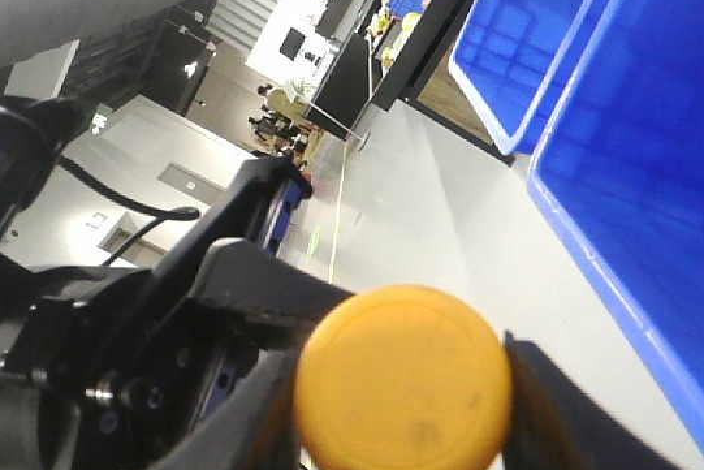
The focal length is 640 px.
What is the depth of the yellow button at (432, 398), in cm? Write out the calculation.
Physical size ~ 3.2 cm
Endpoints: (296, 398), (510, 398)
Size in the image = 510 - 296 = 214 px
Depth = focal length * physical size / size in the image = 640 * 3.2 / 214 = 9.6 cm
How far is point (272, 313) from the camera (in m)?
0.168
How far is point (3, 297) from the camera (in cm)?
15.3
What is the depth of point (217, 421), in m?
0.088
